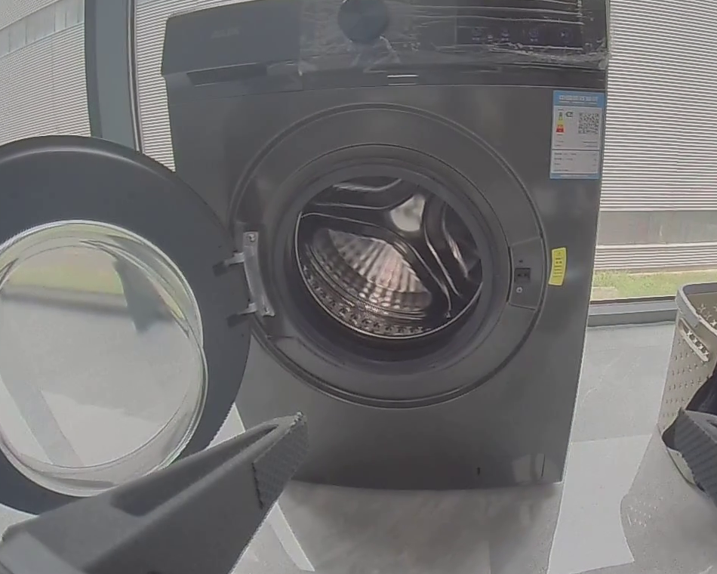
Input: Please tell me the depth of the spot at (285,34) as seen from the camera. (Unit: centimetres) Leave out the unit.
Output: 42.1
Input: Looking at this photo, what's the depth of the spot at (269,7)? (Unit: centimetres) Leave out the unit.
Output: 41.6
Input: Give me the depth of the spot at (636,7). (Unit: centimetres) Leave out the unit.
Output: 71.6
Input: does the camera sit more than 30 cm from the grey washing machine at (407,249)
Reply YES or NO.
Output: YES.
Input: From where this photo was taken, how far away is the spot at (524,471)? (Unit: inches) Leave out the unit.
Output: 25.6
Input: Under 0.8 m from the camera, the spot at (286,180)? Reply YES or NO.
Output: YES.
